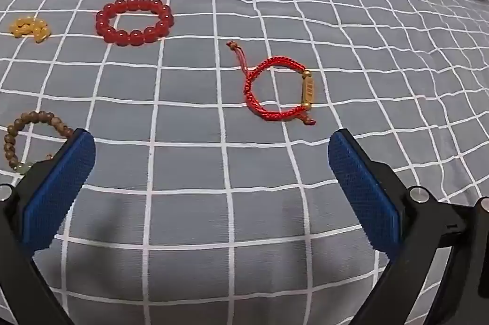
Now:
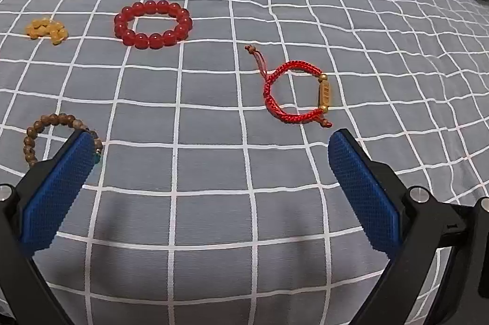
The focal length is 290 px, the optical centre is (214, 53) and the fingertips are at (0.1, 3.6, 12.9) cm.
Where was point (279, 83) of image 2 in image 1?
[260, 79]
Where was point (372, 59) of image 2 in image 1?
[359, 55]
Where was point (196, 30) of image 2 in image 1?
[178, 27]
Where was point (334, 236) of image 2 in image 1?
[317, 237]
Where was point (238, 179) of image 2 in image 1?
[215, 178]
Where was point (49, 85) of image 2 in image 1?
[31, 83]
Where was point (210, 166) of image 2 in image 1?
[187, 164]
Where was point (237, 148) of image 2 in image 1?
[215, 146]
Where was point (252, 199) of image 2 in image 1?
[229, 199]
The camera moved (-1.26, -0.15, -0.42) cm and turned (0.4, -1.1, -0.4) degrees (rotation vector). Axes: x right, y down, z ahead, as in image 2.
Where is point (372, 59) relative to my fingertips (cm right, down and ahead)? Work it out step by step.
Same point in image 1: (359, 55)
Lens distortion: too large to triangulate
Estimated depth ≈ 28.0 cm
Right of the camera ≈ 17.0 cm
Down from the camera ≈ 0.7 cm
Offset = (right, down, depth) − fingertips = (17.0, 0.7, 28.0) − (0.1, 3.6, 12.9) = (16.9, -2.9, 15.1) cm
Would the fingertips close on that exact spot? no
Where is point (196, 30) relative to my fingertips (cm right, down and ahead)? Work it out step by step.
Same point in image 1: (178, 27)
Lens distortion: too large to triangulate
Estimated depth ≈ 28.9 cm
Right of the camera = (x − centre x) × depth ÷ focal length = (196 − 214) × 28.9 ÷ 290 = -1.8 cm
Down from the camera = (y − centre y) × depth ÷ focal length = (30 − 53) × 28.9 ÷ 290 = -2.3 cm
Offset = (right, down, depth) − fingertips = (-1.8, -2.3, 28.9) − (0.1, 3.6, 12.9) = (-1.9, -5.9, 16.0) cm
Would the fingertips close on that exact spot? no
